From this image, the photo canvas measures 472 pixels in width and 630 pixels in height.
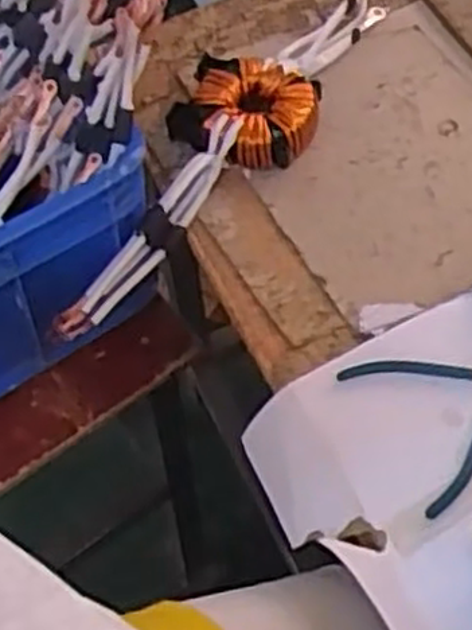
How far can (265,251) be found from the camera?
2.708 ft

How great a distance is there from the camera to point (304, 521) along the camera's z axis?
26.48 inches

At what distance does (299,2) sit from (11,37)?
32.2 cm

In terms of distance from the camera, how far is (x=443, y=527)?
650 millimetres

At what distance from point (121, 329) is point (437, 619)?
0.41 m

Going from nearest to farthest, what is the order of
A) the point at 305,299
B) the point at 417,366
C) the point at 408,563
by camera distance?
the point at 408,563
the point at 417,366
the point at 305,299

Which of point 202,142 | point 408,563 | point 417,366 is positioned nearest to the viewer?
point 408,563

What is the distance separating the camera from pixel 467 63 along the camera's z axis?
0.94m

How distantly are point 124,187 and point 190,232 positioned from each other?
0.10 metres

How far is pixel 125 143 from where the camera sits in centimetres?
77.0

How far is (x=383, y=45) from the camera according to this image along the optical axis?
96.2 cm

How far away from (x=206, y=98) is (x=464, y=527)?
1.501 ft

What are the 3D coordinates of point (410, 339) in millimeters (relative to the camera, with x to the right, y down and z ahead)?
(139, 19, 731)

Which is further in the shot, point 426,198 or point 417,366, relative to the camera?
point 426,198

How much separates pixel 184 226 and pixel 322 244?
0.13 m

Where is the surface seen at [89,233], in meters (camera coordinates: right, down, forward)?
(-0.123, -0.070, 0.790)

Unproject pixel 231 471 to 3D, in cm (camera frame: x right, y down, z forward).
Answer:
(-0.4, 25.4, 157.8)

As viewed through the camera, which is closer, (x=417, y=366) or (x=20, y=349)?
(x=417, y=366)

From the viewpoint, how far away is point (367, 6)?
3.166ft

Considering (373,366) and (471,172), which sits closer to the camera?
(373,366)

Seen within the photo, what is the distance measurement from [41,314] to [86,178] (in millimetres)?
132

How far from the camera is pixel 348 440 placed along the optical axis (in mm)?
697

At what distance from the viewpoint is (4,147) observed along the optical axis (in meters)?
0.77
